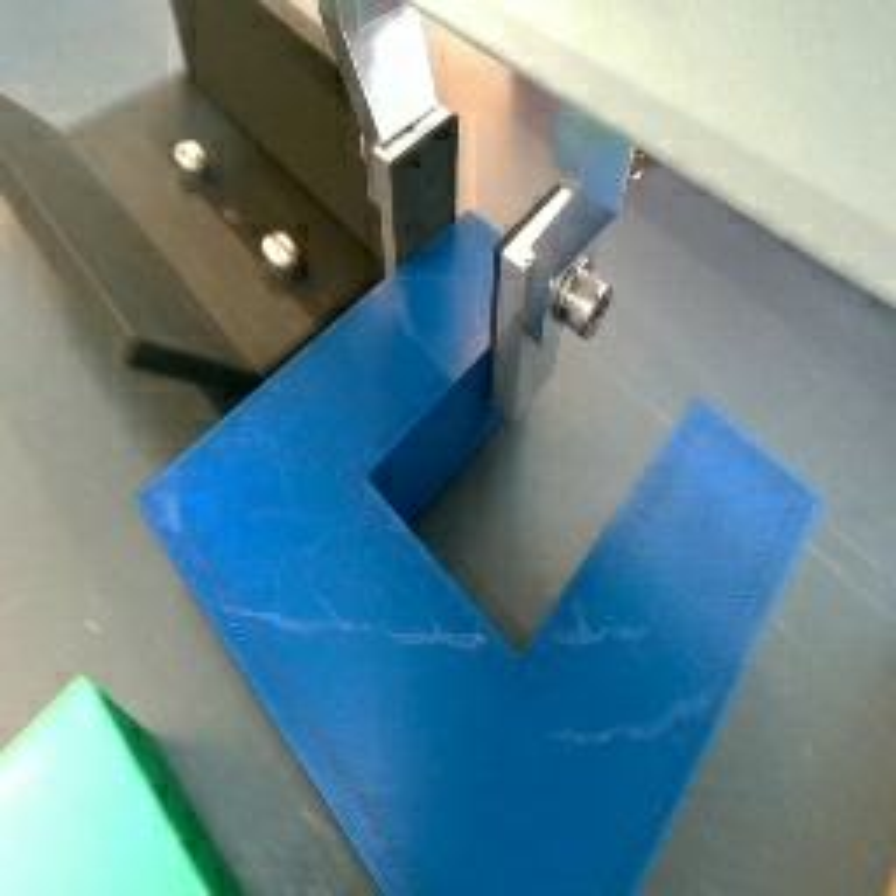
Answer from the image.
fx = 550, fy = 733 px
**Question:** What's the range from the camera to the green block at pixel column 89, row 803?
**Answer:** about 8.6 centimeters

